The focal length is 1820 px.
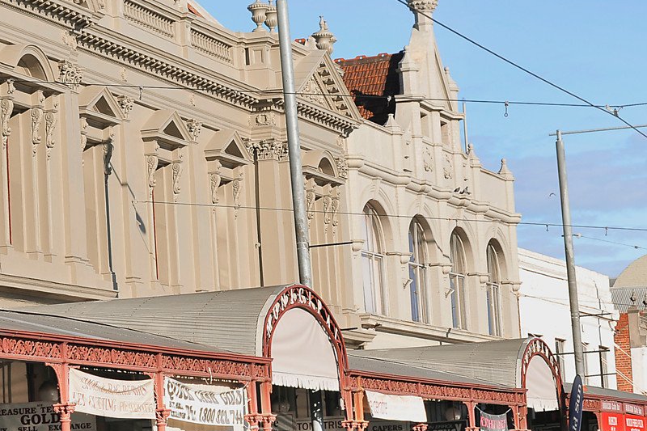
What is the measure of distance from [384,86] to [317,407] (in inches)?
1065

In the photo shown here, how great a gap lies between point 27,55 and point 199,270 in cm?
889

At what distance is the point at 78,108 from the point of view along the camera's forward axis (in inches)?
1429

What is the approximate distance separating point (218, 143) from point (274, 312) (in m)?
11.9

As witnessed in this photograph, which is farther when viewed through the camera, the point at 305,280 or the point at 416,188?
the point at 416,188

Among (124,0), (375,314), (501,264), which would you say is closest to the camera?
(124,0)

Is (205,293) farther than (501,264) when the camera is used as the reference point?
No

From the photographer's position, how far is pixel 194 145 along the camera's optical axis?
1622 inches

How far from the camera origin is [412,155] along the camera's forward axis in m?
53.4

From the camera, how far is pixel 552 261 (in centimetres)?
6438

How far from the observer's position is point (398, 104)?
5375 cm

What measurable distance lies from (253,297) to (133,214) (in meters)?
8.52

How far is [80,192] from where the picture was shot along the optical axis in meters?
35.7

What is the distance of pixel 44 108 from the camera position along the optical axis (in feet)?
114

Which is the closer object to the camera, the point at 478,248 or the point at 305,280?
the point at 305,280

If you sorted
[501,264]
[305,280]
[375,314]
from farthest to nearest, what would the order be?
[501,264] > [375,314] > [305,280]

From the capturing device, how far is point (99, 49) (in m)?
37.1

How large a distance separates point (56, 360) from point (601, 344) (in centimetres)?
4310

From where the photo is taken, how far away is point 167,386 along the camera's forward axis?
28141mm

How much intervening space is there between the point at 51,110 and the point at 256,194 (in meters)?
9.80

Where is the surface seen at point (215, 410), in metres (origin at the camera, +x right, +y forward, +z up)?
(-1.74, 29.37, -3.14)

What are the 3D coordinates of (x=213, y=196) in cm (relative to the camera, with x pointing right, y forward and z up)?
(-257, 4239, 45)

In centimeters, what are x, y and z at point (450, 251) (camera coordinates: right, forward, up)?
(385, 5544, -108)
